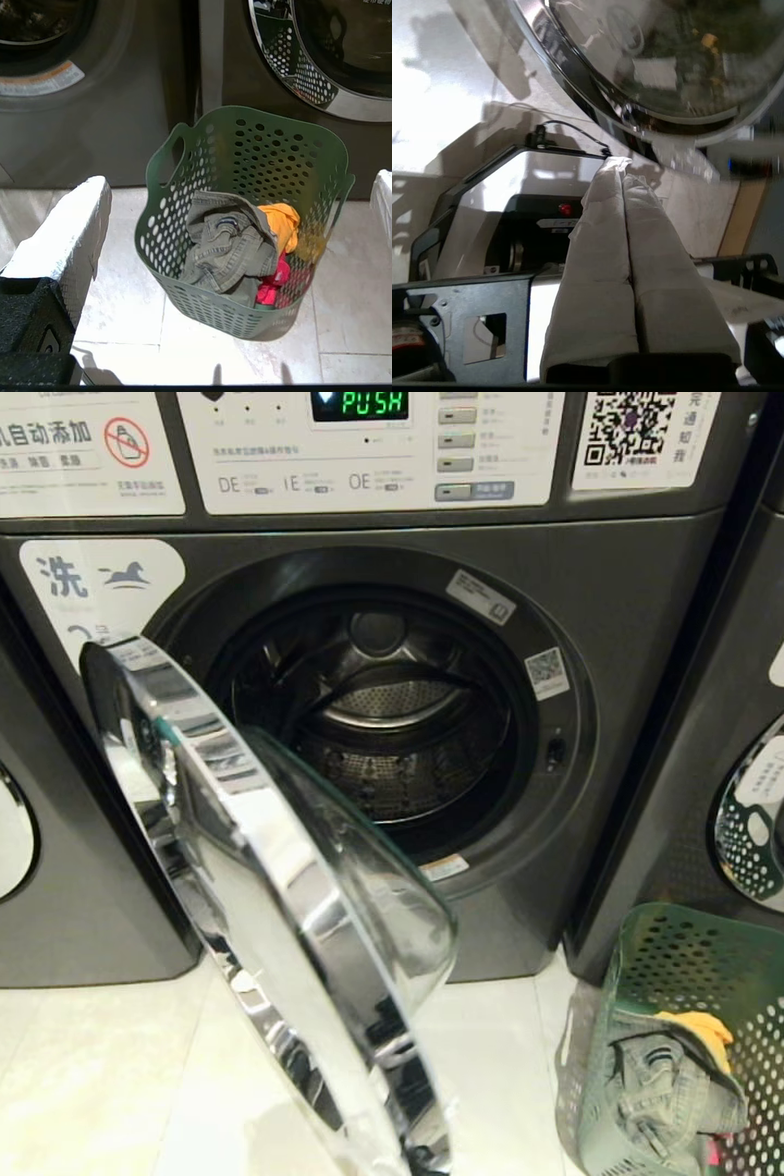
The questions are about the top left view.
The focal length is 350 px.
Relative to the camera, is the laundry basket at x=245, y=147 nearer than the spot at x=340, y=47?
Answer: no
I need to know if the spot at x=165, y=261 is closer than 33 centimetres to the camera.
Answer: no
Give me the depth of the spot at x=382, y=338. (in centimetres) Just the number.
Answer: 73.3
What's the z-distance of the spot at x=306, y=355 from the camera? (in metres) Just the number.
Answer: 0.722
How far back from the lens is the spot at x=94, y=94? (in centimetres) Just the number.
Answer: 71.5
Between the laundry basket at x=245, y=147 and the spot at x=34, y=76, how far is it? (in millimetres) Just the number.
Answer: 455
